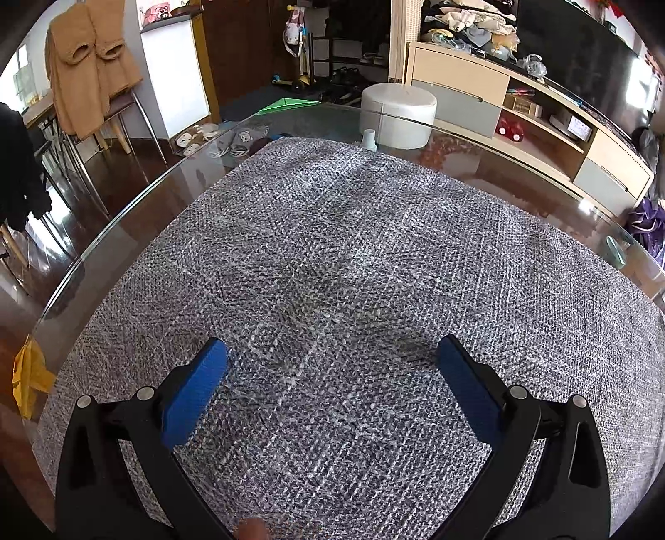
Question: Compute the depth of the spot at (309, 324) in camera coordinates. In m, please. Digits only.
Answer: 0.123

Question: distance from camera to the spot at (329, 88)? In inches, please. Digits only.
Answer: 52.6

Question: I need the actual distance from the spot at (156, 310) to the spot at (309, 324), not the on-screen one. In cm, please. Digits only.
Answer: 9.4

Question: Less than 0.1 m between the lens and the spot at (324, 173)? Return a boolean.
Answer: False

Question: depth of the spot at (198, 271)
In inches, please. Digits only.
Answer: 5.6

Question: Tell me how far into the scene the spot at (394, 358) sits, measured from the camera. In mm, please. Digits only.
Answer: 112

